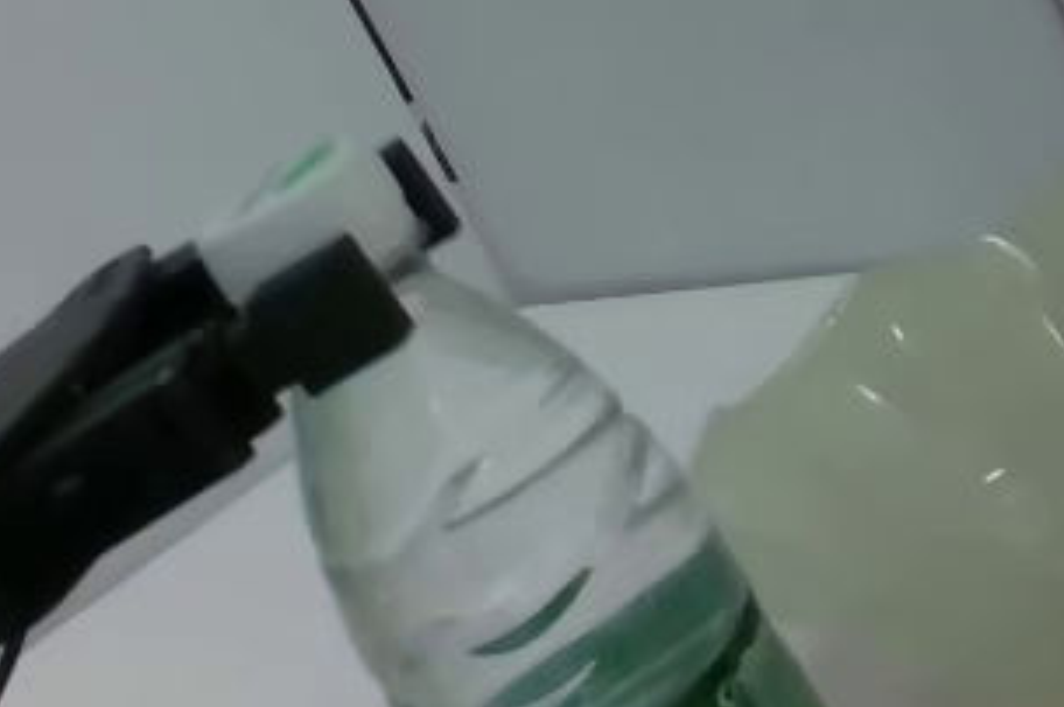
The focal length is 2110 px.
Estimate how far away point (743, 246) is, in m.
0.816
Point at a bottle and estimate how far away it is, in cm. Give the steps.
Pixel: (551, 610)
Edges: (370, 666), (680, 475)
Size in pixels = sqrt((680 - 370)^2 + (666 - 475)^2) = 364 px
Physical size: about 5.9 cm
Distance from the camera = focal length * physical size / size in pixels = 2110 * 5.9 / 364 = 34.2 cm
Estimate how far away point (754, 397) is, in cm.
52.3
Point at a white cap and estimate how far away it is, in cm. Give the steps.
Pixel: (334, 190)
Edges: (228, 295), (395, 178)
Size in pixels = sqrt((395 - 228)^2 + (295 - 178)^2) = 204 px
Physical size: about 3.4 cm
Distance from the camera = focal length * physical size / size in pixels = 2110 * 3.4 / 204 = 35.2 cm
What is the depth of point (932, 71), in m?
0.682
